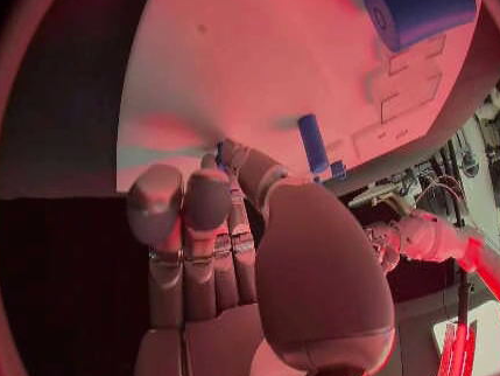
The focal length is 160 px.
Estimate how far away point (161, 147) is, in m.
0.104
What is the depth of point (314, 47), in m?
0.071
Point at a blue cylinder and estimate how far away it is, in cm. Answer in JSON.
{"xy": [315, 147], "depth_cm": 11.3}
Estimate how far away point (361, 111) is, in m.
0.135
